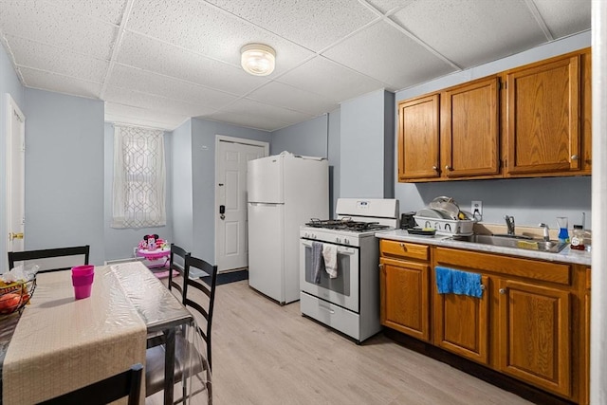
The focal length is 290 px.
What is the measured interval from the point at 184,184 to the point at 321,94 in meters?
2.55

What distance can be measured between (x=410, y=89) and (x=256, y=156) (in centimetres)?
263

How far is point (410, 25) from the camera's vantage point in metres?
1.90

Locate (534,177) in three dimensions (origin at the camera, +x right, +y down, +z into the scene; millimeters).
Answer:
(1670, -178, 2070)

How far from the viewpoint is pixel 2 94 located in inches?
82.7

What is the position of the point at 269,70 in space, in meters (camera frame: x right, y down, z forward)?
(-0.26, -1.04, 2.25)

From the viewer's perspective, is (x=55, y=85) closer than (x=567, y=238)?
No

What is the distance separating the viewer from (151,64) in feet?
8.00

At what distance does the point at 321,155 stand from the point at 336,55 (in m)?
1.74

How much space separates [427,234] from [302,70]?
1764 mm

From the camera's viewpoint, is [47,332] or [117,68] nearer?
[47,332]

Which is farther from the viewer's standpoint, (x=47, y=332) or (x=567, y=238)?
(x=567, y=238)

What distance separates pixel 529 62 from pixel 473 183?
97 centimetres

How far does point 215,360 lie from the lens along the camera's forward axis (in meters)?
2.15

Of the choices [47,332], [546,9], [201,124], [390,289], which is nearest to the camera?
[47,332]

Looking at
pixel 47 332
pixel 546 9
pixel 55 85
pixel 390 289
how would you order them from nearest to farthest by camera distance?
pixel 47 332 < pixel 546 9 < pixel 390 289 < pixel 55 85

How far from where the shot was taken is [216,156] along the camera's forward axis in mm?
4285

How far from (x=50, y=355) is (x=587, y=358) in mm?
2350

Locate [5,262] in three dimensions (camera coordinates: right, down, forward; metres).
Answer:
(-2.19, 0.44, 2.10)

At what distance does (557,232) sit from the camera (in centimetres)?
202

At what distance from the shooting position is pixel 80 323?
1.08 m

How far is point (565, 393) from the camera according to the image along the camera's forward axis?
1.56 metres

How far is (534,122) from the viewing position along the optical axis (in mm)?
1905
